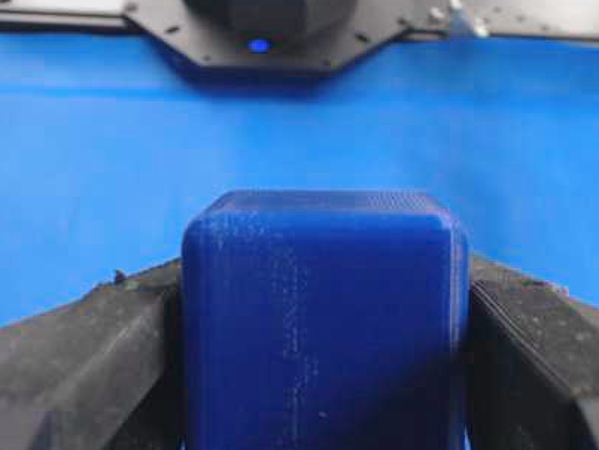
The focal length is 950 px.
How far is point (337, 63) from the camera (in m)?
0.626
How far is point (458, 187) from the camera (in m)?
0.585
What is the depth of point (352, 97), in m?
0.637
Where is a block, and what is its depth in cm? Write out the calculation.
Location: (327, 347)
Edges: (182, 347), (462, 347)
Size in the image = 462 − 182 = 280 px
True size ≈ 3.8 cm
Depth = focal length × true size / size in the image = 950 × 3.8 / 280 = 12.9 cm
